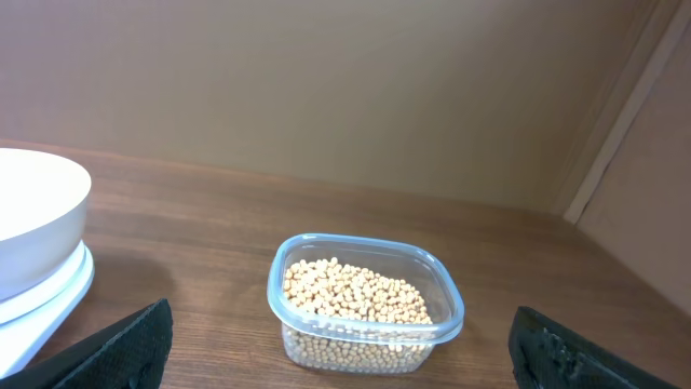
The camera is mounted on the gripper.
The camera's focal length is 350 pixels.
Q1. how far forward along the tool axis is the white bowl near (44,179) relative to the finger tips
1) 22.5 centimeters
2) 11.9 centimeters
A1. 1) 22.5 centimeters

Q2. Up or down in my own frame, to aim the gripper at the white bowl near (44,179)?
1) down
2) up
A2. 1) down

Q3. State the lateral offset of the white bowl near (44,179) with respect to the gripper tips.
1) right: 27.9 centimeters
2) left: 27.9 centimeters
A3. 2) left: 27.9 centimeters

